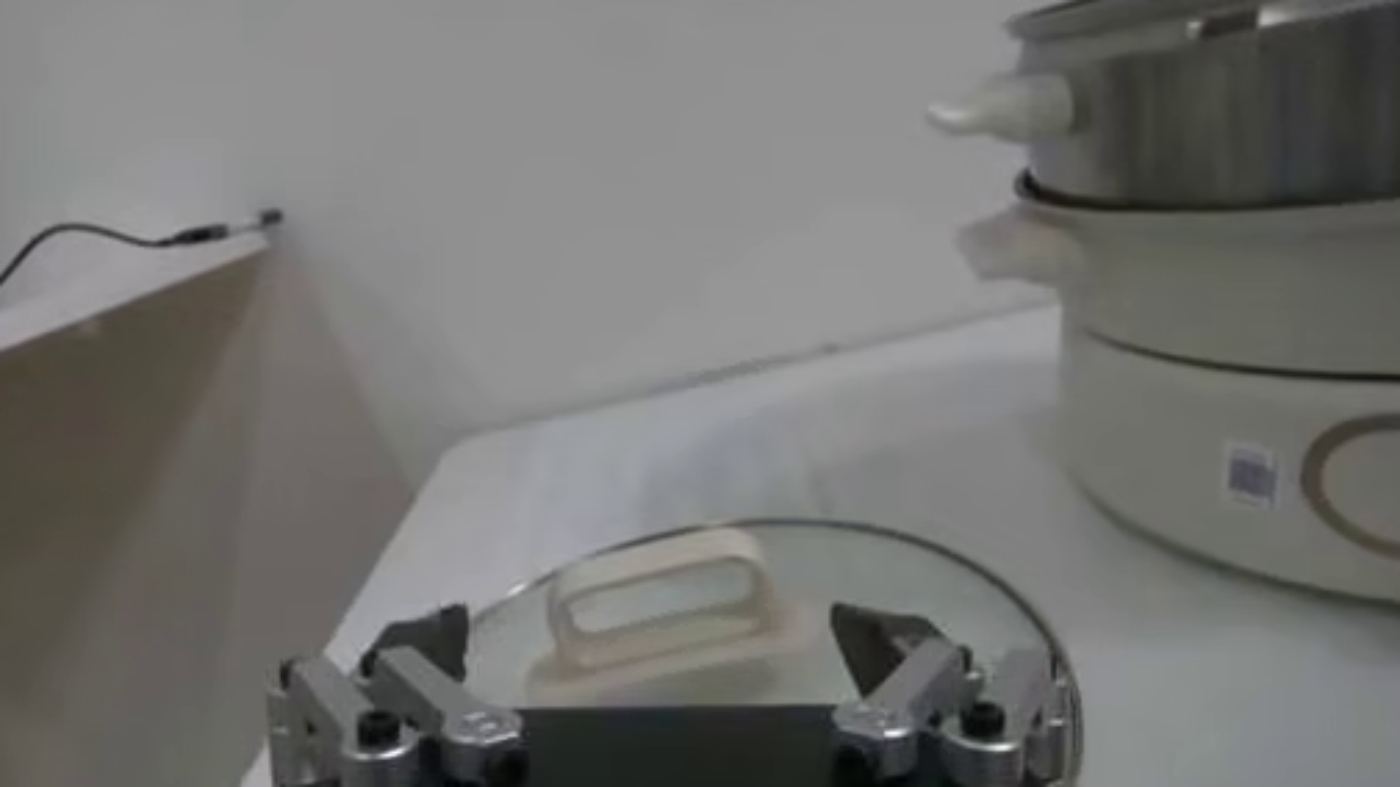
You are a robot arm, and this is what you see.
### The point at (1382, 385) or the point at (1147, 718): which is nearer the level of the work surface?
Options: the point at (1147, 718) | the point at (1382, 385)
the point at (1147, 718)

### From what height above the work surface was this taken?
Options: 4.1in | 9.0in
9.0in

